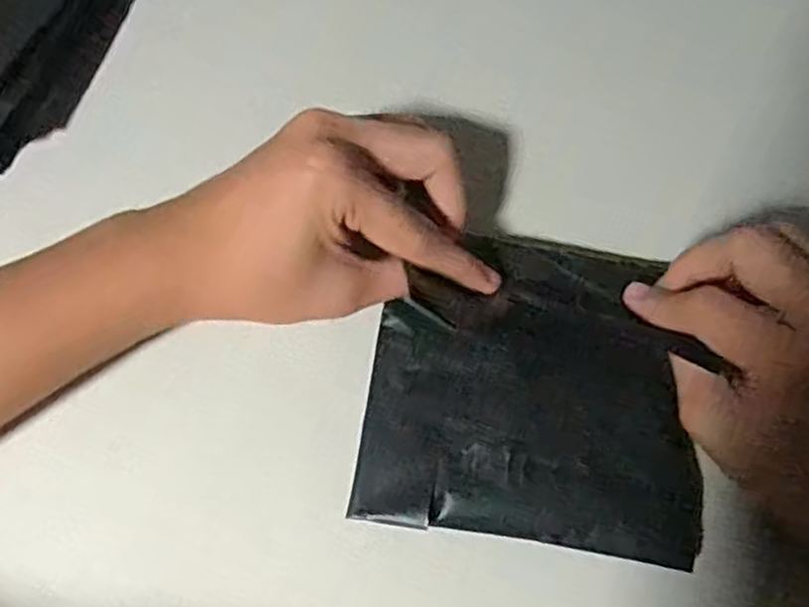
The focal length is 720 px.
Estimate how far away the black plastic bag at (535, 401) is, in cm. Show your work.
Edge pixels: (381, 317), (723, 369)
Physical size ≈ 14.8 cm
Apparent size = √((723 − 381)² + (369 − 317)²) = 346 px
Distance from the camera = focal length × physical size ÷ apparent size = 720 × 14.8 ÷ 346 = 30.8 cm
